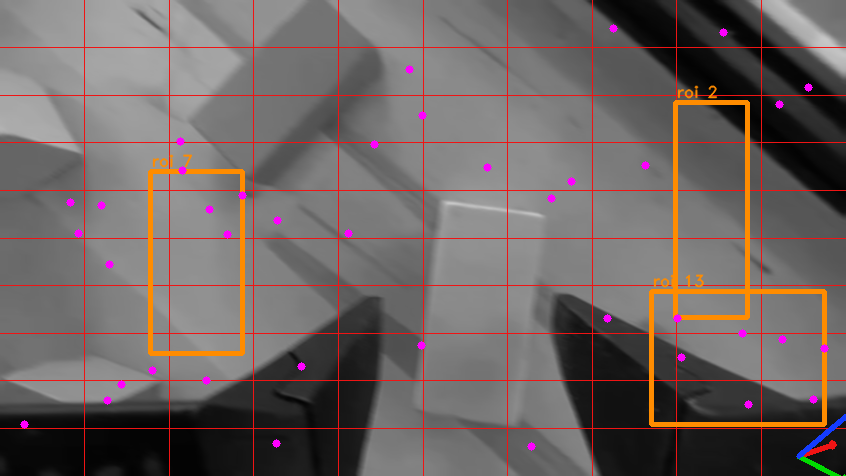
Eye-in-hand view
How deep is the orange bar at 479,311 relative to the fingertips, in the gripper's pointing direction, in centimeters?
1.1 cm

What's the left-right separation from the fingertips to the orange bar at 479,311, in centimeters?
0.3 cm to the right

